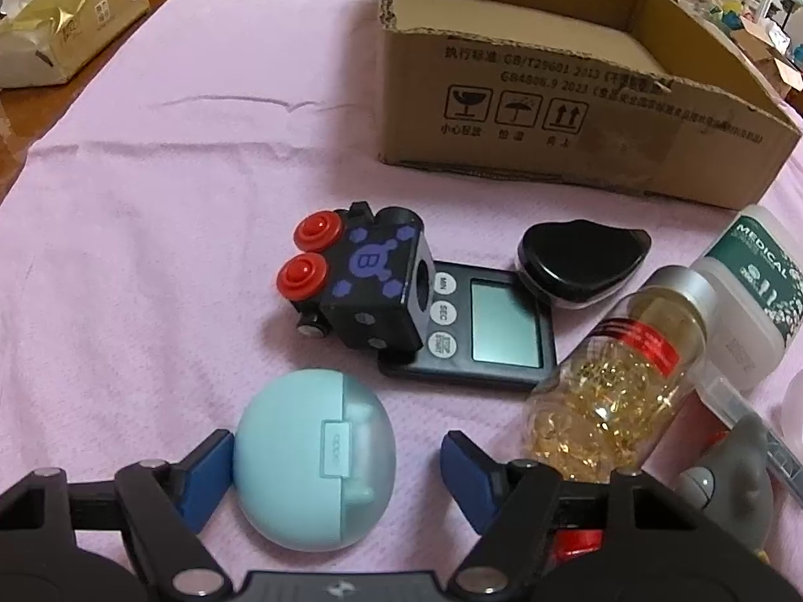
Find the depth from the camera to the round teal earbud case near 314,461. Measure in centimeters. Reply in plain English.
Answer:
The depth of the round teal earbud case near 314,461 is 13.1 centimeters.
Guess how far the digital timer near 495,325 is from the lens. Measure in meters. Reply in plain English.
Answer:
Seen from the camera, the digital timer near 495,325 lies at a depth of 0.178 meters.
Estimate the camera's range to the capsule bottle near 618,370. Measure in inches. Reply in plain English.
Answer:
Along the camera's viewing axis, the capsule bottle near 618,370 is 5.2 inches out.
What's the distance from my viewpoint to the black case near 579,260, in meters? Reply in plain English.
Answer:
The camera is separated from the black case near 579,260 by 0.178 meters.
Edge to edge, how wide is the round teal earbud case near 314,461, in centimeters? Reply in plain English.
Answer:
A grasp on the round teal earbud case near 314,461 requires a jaw opening of about 4.8 centimeters.
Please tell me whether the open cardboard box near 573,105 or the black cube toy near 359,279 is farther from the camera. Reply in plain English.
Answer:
Comparing the black cube toy near 359,279 and the open cardboard box near 573,105, the more distant object is the open cardboard box.
